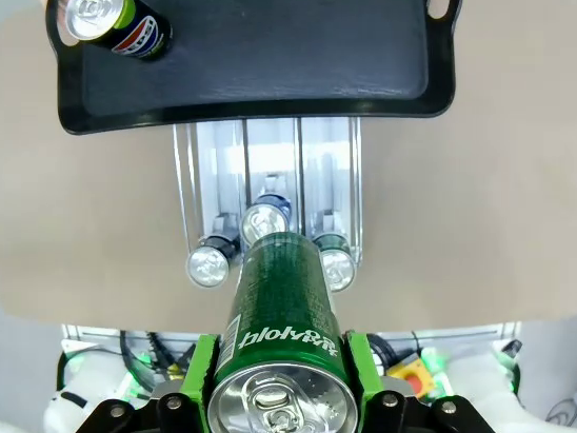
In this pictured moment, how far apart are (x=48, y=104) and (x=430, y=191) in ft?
2.060

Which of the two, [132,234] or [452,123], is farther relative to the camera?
[132,234]

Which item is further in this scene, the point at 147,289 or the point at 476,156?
the point at 147,289

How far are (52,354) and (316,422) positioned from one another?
2035mm

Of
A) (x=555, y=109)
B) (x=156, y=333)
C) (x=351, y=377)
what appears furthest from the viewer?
(x=156, y=333)

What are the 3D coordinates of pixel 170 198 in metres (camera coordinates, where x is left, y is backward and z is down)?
(0.178, -0.559, -0.028)

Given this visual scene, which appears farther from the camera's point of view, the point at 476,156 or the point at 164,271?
the point at 164,271

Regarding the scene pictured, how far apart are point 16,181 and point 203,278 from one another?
43.6 centimetres

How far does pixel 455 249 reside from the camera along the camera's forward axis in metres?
0.548

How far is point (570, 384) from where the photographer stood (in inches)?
59.98

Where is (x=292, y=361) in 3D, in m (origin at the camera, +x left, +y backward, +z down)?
(-0.001, -0.102, 0.040)

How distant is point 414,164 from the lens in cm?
52.8

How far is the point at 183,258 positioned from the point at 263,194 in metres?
0.163

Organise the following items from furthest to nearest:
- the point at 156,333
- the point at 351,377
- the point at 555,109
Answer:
the point at 156,333, the point at 555,109, the point at 351,377

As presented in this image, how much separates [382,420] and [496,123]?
21.41 inches

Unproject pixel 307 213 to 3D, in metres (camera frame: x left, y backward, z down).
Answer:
(-0.027, -0.541, -0.005)

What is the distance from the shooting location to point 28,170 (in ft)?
1.860

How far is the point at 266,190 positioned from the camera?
0.540 m

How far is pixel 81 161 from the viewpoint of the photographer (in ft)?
1.828

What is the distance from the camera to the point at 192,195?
556 millimetres

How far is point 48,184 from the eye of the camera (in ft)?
1.867

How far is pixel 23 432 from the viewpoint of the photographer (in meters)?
0.469

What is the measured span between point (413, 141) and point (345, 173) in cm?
10.9
